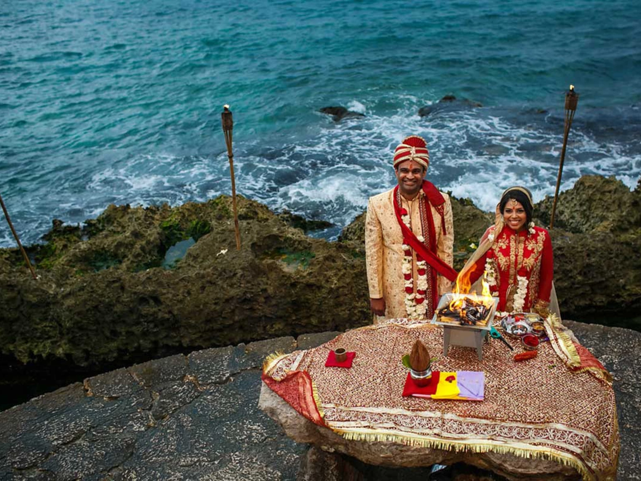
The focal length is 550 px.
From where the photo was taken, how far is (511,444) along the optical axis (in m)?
3.01

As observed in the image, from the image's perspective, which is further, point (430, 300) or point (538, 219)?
point (538, 219)

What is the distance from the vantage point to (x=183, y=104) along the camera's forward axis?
20103mm

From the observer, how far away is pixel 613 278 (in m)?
6.97

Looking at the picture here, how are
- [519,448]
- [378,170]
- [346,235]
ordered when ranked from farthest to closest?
[378,170], [346,235], [519,448]

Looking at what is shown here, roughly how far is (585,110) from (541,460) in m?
16.0

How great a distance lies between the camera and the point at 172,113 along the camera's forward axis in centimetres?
1934

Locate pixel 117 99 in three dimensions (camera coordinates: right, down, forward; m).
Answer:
(-7.89, -5.48, 21.39)

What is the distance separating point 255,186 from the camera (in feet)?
43.6

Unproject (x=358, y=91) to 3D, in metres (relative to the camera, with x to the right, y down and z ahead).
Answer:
(1.35, -5.33, 19.56)

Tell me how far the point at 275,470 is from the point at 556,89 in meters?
17.9

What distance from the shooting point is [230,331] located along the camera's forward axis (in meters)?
6.75

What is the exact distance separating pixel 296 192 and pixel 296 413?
9.66 m

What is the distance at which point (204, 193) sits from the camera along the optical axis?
43.7ft

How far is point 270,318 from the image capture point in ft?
22.3

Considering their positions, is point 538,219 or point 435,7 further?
point 435,7

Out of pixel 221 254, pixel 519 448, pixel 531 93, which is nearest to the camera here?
pixel 519 448

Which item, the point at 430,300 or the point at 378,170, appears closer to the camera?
the point at 430,300

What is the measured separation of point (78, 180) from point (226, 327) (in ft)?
34.3

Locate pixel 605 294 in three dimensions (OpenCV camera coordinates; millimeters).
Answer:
(3711, 697, 7055)

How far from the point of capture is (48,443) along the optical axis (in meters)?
4.90

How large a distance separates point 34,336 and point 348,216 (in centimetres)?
649

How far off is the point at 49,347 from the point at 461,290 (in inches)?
201
